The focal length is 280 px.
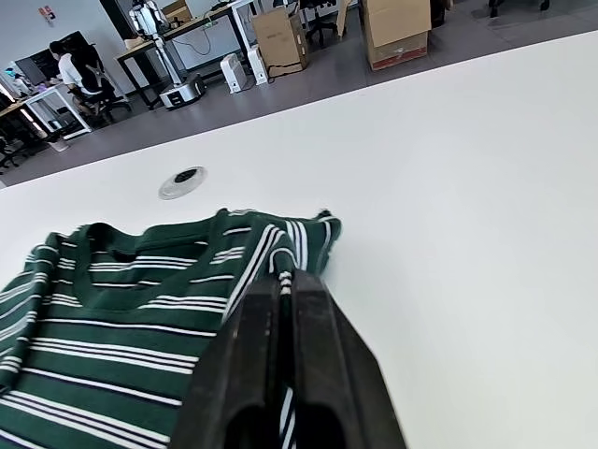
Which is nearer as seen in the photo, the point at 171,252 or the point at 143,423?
the point at 143,423

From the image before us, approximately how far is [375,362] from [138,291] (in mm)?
187

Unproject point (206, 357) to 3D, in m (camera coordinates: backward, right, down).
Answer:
(-0.065, -0.021, 0.026)

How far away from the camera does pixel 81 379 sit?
0.545 ft

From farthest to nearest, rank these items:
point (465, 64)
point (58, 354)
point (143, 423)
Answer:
point (465, 64) > point (58, 354) > point (143, 423)

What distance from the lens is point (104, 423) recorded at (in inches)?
5.64

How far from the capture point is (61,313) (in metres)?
0.210

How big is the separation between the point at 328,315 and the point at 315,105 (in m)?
0.363

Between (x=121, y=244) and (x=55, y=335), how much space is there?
8.0 centimetres

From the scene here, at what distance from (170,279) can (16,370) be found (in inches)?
4.43

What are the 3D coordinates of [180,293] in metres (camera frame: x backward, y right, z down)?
(-0.181, -0.074, 0.030)

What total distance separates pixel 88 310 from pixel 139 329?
63 mm

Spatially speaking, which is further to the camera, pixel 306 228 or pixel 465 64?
pixel 465 64

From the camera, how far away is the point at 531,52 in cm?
29.3

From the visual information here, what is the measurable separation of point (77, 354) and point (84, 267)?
0.280 feet

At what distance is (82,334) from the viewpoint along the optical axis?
190mm

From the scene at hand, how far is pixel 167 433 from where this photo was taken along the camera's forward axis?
128mm

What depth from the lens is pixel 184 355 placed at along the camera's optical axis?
0.478 ft

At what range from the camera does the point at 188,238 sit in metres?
0.210

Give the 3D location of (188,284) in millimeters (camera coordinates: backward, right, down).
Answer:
(-182, -69, 25)

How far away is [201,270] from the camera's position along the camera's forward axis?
185 mm

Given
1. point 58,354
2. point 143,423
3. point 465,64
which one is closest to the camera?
point 143,423

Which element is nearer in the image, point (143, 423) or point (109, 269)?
point (143, 423)
